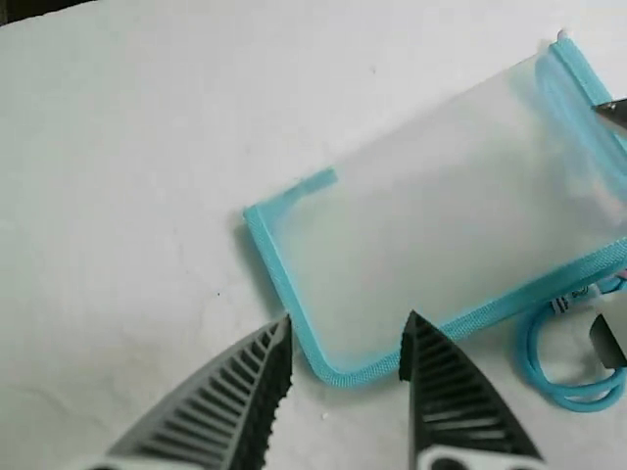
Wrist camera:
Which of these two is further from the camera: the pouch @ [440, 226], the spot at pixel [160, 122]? The spot at pixel [160, 122] lies farther out.
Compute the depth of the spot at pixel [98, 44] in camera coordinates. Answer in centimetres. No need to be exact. I'd estimate 34 centimeters.
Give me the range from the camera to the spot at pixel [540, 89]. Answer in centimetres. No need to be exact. The camera is 30 centimeters from the spot at pixel [540, 89].
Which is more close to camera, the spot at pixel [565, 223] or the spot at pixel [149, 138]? The spot at pixel [565, 223] is nearer the lens.
